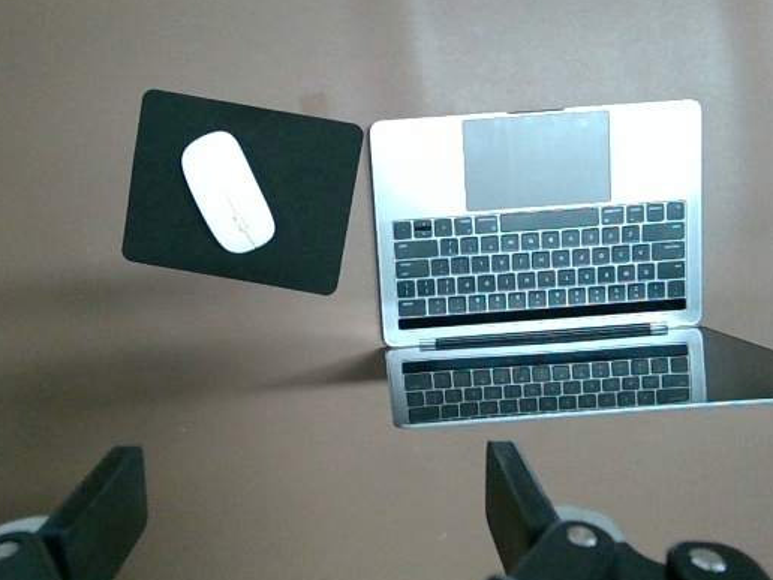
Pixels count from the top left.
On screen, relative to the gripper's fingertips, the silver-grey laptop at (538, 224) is higher.
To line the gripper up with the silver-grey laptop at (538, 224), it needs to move 18 cm to the right.
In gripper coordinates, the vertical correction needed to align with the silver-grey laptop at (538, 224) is 4 cm up.
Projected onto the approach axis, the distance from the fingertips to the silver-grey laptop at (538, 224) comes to 38 cm.
